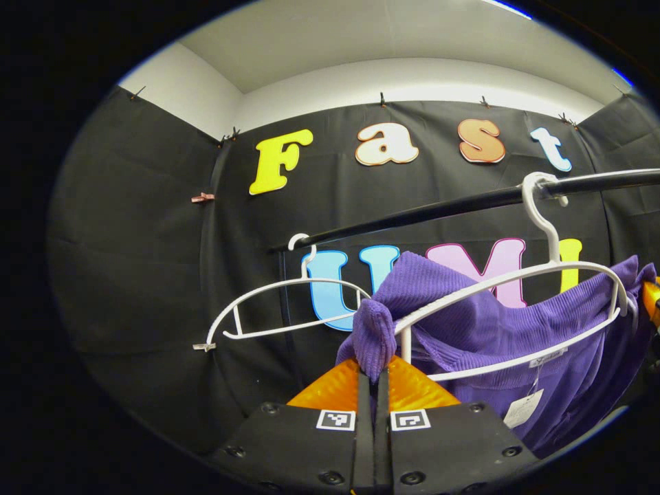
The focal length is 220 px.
The spot at (258, 216) sits 0.841 metres from the camera.
The distance from the camera to the spot at (248, 372) is 0.788 metres.
The spot at (453, 152) sits deeper in the scene than the spot at (382, 333), by 0.538 metres.
The spot at (395, 139) lies at roughly 0.725 metres from the camera.
The distance from the camera to the spot at (452, 327) is 0.144 metres.
